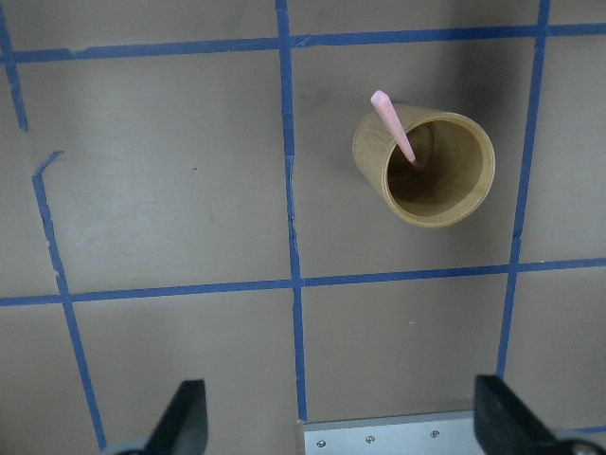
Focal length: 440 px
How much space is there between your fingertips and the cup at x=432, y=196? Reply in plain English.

Right now, the cup at x=432, y=196 is 24.1 cm from the gripper tips.

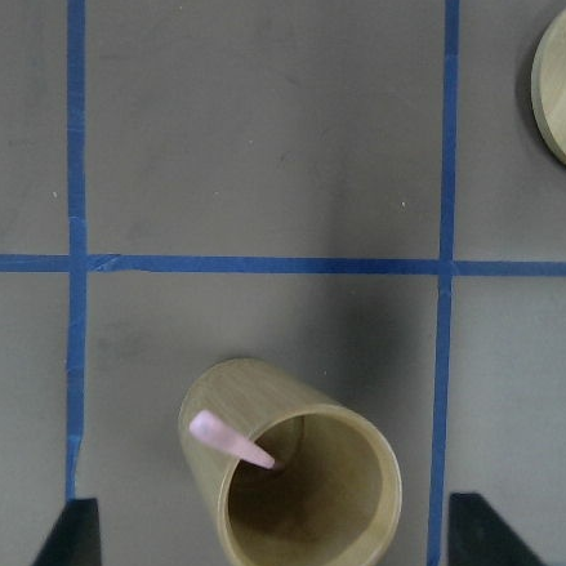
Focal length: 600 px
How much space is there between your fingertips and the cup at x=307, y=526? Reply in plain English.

Right now, the cup at x=307, y=526 is 15.2 cm from the gripper tips.

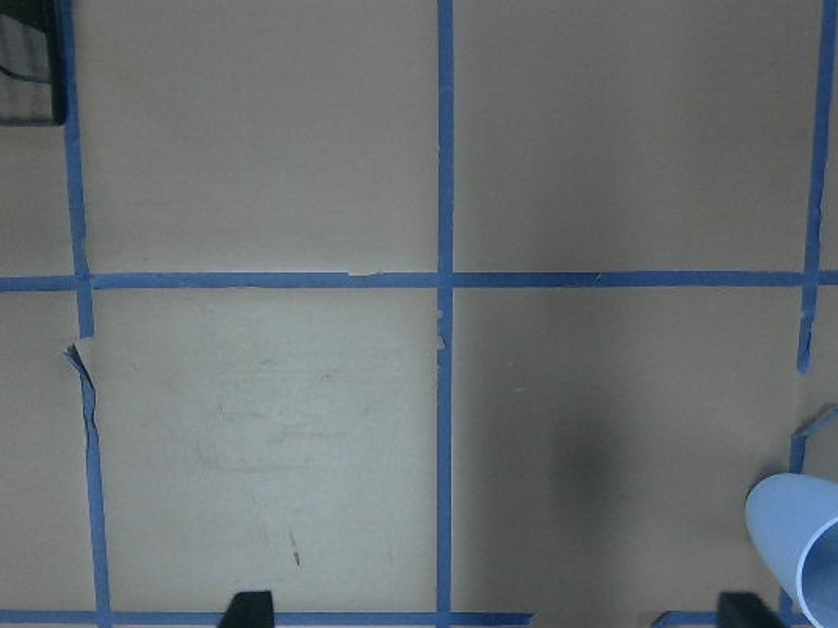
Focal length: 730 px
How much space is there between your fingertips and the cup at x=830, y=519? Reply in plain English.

Right now, the cup at x=830, y=519 is 31.3 cm from the gripper tips.

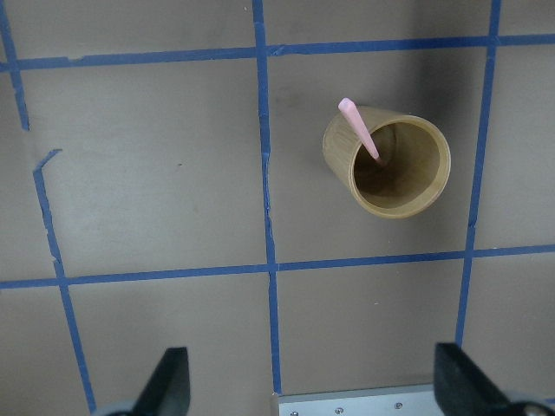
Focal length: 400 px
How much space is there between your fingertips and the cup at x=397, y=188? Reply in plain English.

Right now, the cup at x=397, y=188 is 24.3 cm from the gripper tips.

